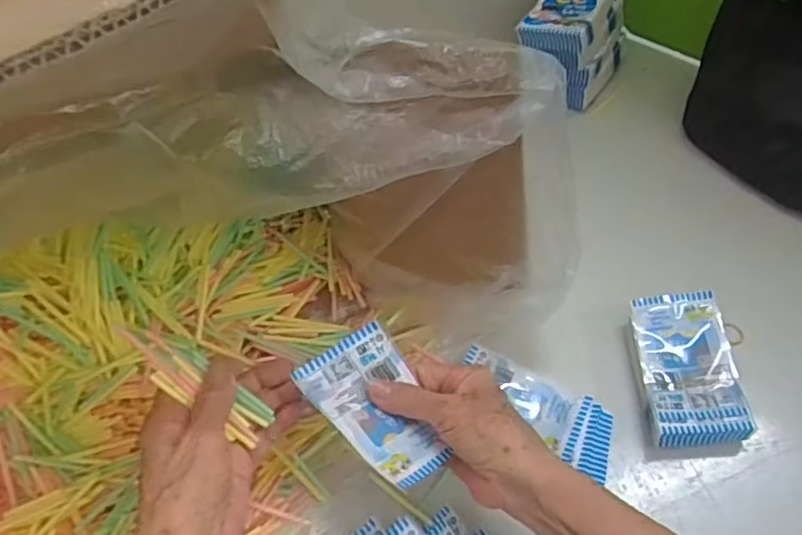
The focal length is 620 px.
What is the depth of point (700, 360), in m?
0.47
